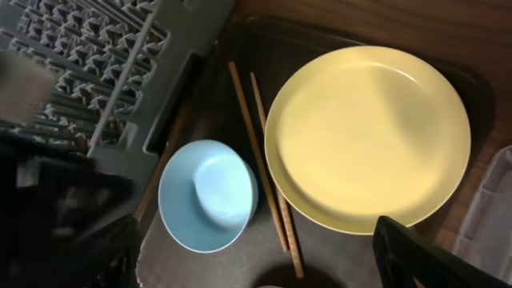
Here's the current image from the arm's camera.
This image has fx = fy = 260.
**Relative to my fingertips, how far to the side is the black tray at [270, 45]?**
2.0 centimetres right.

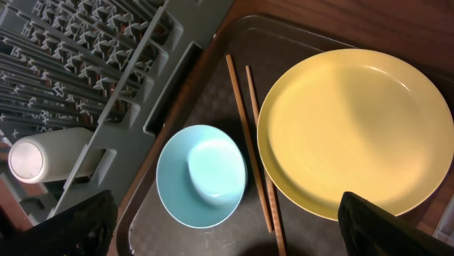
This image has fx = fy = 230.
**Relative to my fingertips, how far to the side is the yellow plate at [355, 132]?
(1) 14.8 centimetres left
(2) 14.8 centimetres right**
(2) 14.8 centimetres right

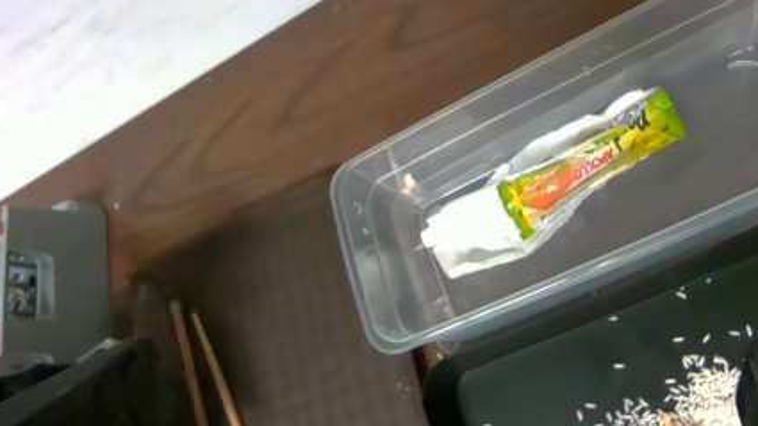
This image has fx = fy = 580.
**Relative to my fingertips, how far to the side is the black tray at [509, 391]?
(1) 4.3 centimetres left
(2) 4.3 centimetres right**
(2) 4.3 centimetres right

